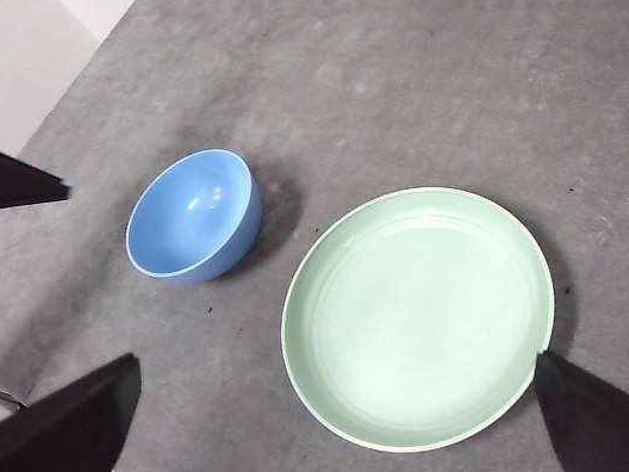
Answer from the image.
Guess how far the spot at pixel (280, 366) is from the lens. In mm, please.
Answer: 430 mm
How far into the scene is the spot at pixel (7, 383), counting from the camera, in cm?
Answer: 55.8 cm
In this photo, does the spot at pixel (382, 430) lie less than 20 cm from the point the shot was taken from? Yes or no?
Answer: No
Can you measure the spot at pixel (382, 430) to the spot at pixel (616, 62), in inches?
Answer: 13.7 in
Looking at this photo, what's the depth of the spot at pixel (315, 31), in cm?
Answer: 63.3 cm
